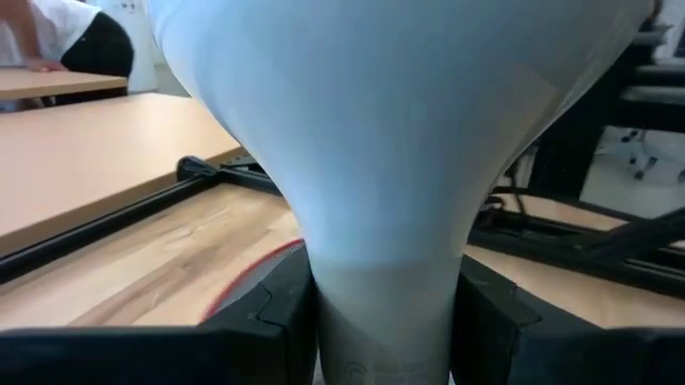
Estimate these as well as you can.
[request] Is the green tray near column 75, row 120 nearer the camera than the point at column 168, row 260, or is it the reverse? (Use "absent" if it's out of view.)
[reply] absent
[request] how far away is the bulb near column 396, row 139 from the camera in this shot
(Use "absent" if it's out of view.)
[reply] 5.8 cm
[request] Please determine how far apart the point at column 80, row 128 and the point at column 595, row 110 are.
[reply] 106.0 cm
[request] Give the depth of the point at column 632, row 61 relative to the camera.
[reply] 54.5 cm
